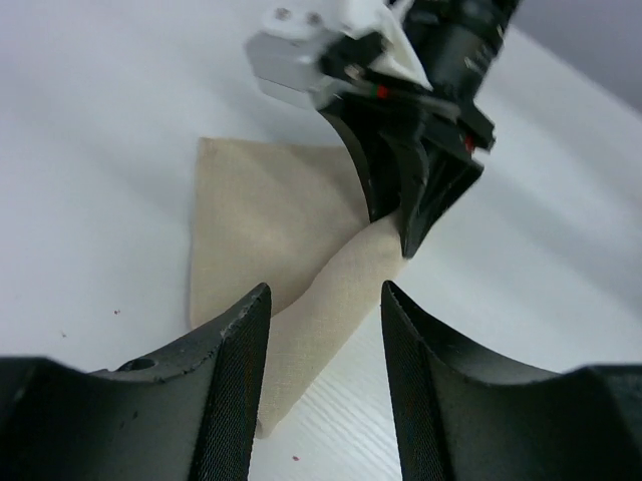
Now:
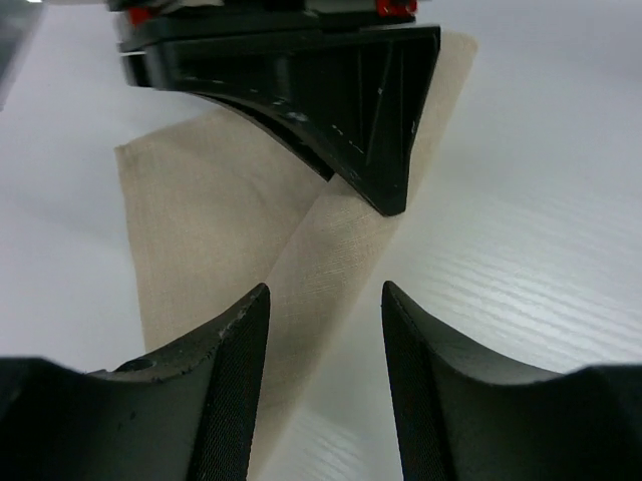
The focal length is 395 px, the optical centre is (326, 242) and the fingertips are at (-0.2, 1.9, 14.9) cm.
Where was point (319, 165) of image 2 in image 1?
[376, 207]
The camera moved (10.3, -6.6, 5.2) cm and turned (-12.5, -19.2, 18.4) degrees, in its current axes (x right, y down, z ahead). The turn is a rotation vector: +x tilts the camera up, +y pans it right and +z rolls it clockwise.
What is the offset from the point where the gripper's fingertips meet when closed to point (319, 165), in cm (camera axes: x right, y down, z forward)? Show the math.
In image 1: (376, 207)
Lens distortion: small
With the camera's turn undone = (376, 207) rotated by (12.5, 19.2, -18.4) degrees = (495, 69)
Parallax in x = 495 - 319 = 176 px
Pixels from centre = 495 - 326 = 169 px
Depth = (focal length * move right - pixels from centre * move ahead) / parallax = (395 * 10.3 - 169 * 5.2) / 176 = (4068.5 - 878.8) / 176 = 3189.7 / 176 = 18.1 cm
Right of the camera = (x - centre x) * depth / focal length = (319 - 326) * 18.1 / 395 = -0.3 cm
Down from the camera = (y - centre y) * depth / focal length = (165 - 242) * 18.1 / 395 = -3.5 cm
Offset = (right, down, depth) - fingertips = (-0.3, -3.5, 18.1) - (-0.2, 1.9, 14.9) = (-0.1, -5.4, 3.2) cm
If I closed now, would that point be between the fingertips? no
